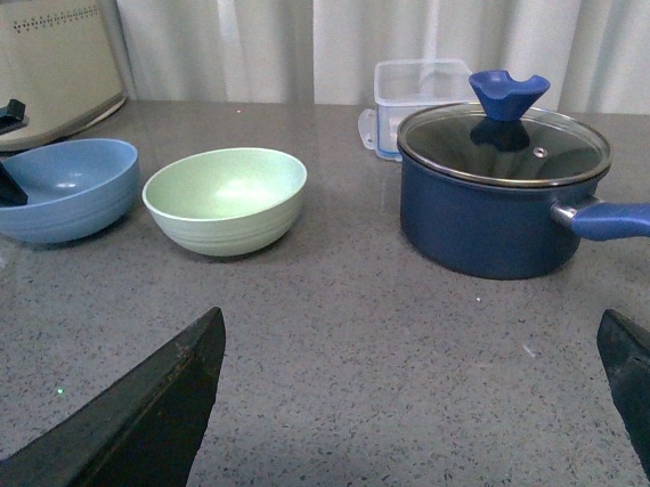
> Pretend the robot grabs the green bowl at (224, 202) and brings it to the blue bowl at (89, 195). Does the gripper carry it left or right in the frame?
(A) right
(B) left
B
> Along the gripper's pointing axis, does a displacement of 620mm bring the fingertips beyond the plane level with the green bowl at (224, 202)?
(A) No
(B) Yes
B
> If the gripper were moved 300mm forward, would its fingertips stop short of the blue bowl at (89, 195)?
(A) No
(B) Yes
A
